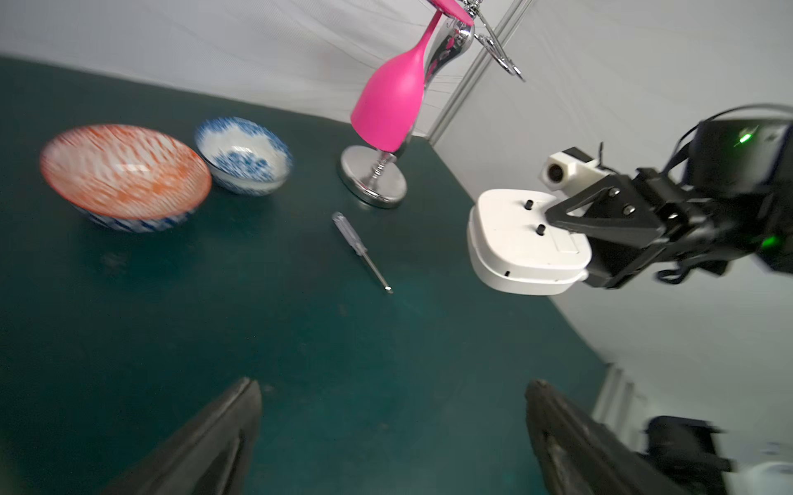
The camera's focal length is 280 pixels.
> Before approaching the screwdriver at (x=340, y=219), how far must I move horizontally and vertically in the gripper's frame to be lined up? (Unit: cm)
It's 8.3cm to the left and 7.8cm down.
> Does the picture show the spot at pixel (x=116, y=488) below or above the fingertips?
The spot at pixel (x=116, y=488) appears below the fingertips in the picture.
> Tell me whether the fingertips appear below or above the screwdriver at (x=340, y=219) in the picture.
In the picture, the fingertips are below the screwdriver at (x=340, y=219).
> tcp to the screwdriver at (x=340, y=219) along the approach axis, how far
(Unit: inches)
The screwdriver at (x=340, y=219): 13.3in.
